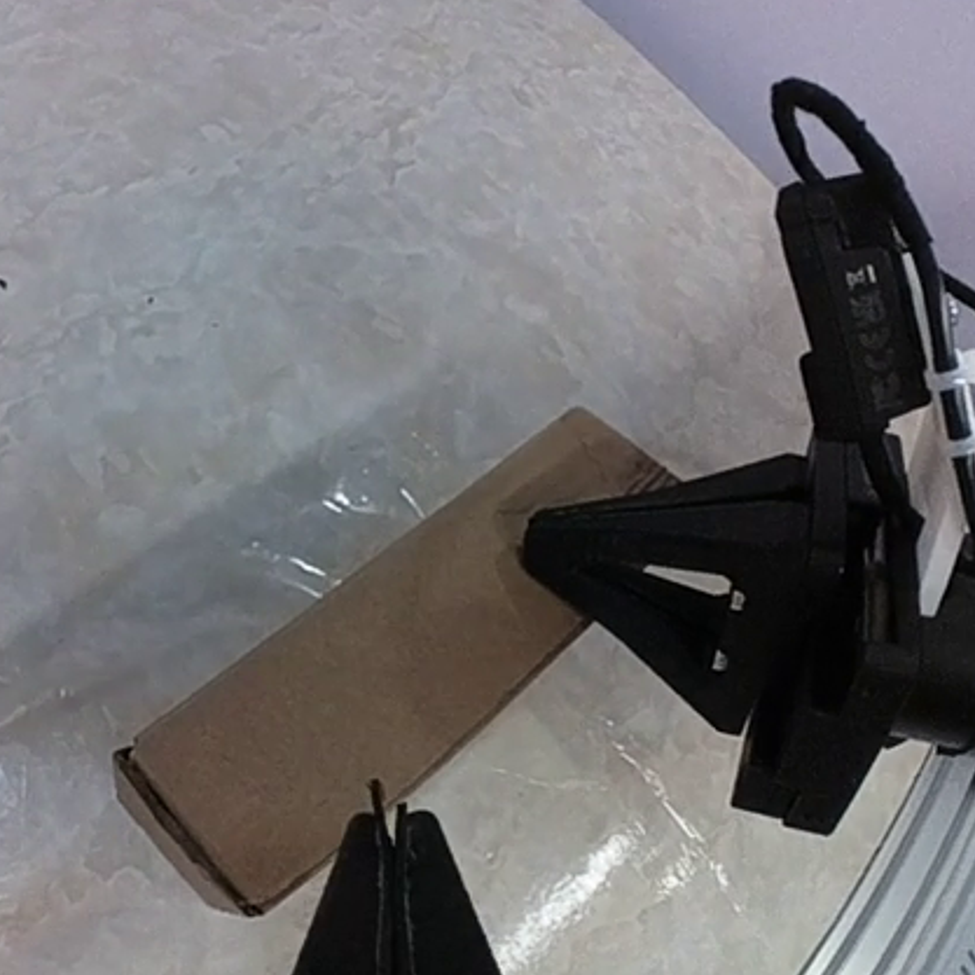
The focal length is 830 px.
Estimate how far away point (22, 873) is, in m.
0.226
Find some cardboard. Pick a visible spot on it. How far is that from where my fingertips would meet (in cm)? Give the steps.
Where the fingertips would meet: pixel (391, 842), depth ≈ 9.4 cm
Cardboard: pixel (375, 683), depth ≈ 20.2 cm
Ahead = object depth - fingertip depth = 20.2 - 9.4 = 10.8 cm
Right of the fingertips ≈ -0.3 cm
Down from the fingertips ≈ 1.2 cm
Total distance = √(ahead² + right² + down²) = √(10.8² + (-0.3)² + 1.2²) = 10.9 cm
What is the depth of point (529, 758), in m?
0.300
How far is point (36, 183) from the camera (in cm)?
35.7
